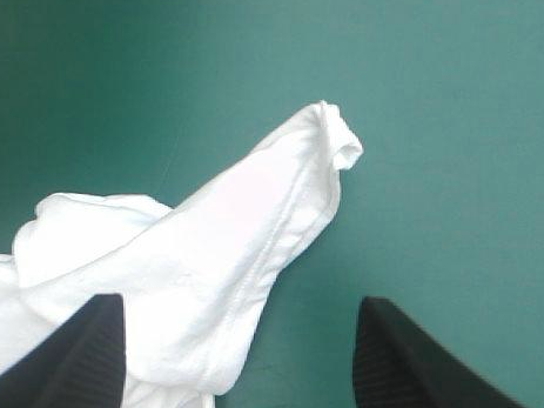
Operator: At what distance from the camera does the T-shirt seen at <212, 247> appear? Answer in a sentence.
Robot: Seen from the camera, the T-shirt seen at <212, 247> lies at a depth of 306 millimetres.
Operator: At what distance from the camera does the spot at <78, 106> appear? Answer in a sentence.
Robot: Seen from the camera, the spot at <78, 106> lies at a depth of 356 millimetres.
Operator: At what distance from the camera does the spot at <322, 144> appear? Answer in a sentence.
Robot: Seen from the camera, the spot at <322, 144> lies at a depth of 309 millimetres.
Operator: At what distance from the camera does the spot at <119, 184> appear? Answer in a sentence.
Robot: Seen from the camera, the spot at <119, 184> lies at a depth of 350 millimetres.
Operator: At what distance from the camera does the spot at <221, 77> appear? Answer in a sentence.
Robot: Seen from the camera, the spot at <221, 77> lies at a depth of 349 millimetres.
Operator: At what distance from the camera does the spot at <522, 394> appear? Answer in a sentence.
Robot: Seen from the camera, the spot at <522, 394> lies at a depth of 322 millimetres.
